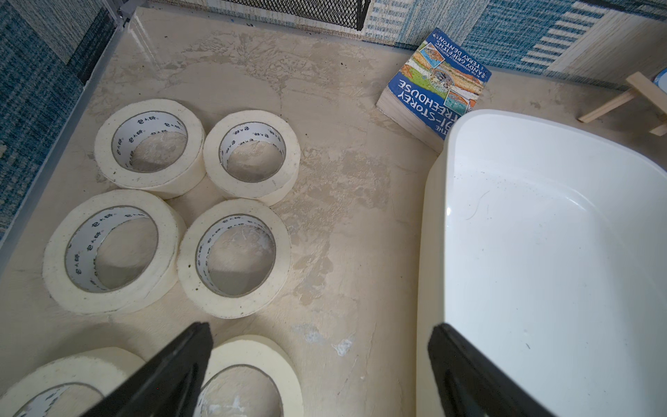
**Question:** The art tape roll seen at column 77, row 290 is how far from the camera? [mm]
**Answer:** 212

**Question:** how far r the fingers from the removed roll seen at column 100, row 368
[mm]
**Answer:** 227

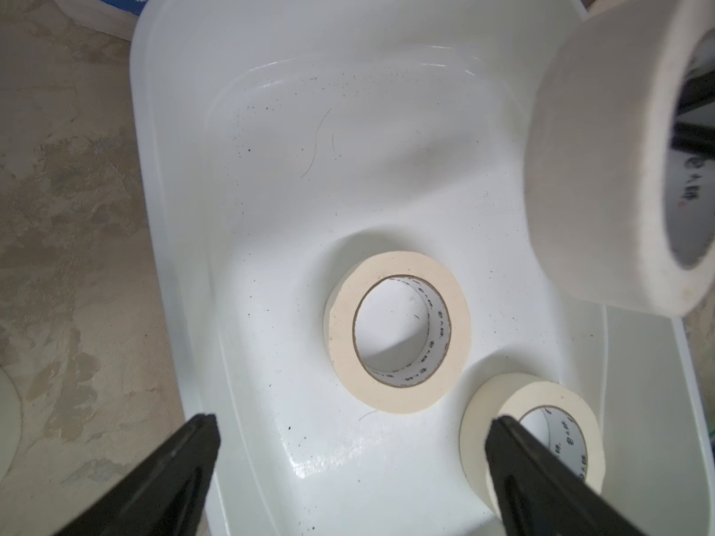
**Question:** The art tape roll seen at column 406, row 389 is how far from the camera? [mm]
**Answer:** 222

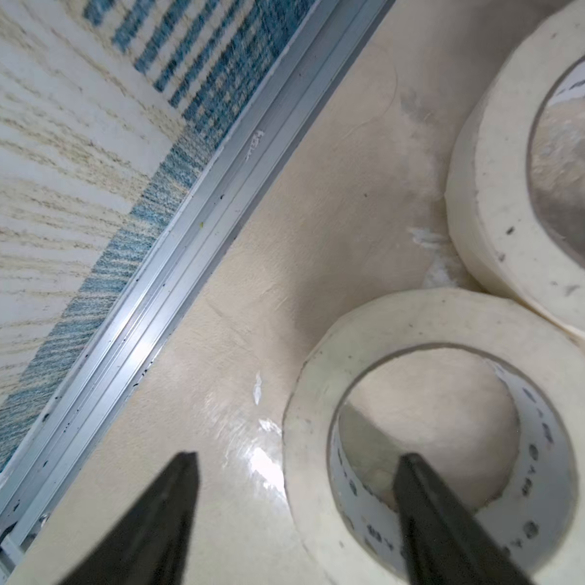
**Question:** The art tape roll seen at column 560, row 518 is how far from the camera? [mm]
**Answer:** 106

